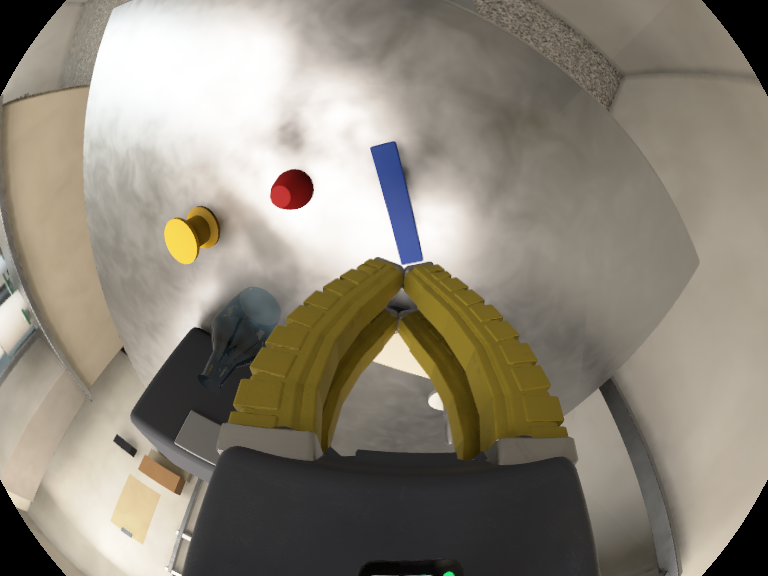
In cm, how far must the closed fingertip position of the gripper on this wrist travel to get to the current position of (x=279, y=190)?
16.1

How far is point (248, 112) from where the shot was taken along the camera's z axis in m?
0.206

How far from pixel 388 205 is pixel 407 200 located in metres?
0.019

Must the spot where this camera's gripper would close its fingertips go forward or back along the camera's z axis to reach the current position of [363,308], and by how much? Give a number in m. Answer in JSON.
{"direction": "back", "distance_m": 0.044}

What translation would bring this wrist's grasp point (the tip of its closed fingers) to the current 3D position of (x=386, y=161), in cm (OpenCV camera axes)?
(-0.7, -12.4, 7.7)

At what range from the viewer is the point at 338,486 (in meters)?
0.040

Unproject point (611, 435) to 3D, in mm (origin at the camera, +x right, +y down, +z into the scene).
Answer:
(661, 428, 453)

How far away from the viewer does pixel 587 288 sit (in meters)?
0.290

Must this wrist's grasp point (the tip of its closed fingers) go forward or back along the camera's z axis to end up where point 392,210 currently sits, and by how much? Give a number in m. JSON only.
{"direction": "forward", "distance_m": 0.103}

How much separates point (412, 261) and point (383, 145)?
12.5cm

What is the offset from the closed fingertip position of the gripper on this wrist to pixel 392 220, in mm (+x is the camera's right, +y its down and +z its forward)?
(-1, -73, 109)

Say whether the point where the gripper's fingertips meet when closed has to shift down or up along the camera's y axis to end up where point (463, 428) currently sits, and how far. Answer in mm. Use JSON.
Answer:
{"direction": "down", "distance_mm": 50}

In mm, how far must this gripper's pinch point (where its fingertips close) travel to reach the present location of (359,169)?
159

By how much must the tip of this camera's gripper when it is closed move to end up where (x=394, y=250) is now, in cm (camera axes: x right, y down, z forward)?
(0.2, -4.7, 13.9)

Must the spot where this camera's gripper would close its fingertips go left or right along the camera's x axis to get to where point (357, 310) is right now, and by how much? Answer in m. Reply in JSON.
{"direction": "left", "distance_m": 0.019}

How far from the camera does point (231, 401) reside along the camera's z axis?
0.311 m

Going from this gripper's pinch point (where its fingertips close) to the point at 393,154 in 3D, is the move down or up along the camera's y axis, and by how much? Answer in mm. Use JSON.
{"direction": "up", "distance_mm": 130}

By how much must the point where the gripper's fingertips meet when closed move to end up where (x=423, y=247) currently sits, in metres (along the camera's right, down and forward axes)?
(0.034, -0.050, 0.135)

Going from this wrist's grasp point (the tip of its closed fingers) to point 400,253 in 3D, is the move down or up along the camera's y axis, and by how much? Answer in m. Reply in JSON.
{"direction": "up", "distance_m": 0.042}

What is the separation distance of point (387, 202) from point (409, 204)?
0.86 inches
